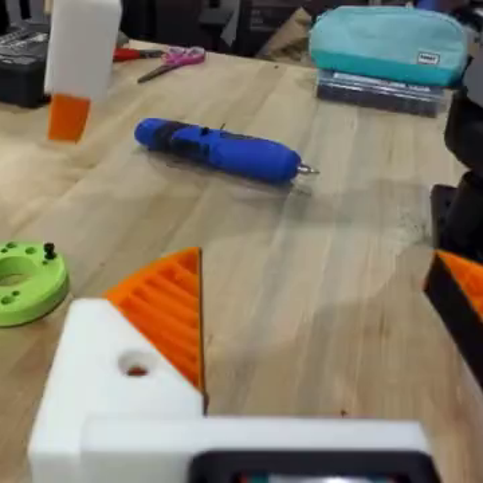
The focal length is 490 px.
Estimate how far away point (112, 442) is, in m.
0.105
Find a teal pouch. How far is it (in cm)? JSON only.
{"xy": [387, 42], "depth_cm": 73.9}
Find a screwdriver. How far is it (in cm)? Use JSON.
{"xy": [255, 158], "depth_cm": 54.6}
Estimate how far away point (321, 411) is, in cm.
33.0
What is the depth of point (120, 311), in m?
0.149
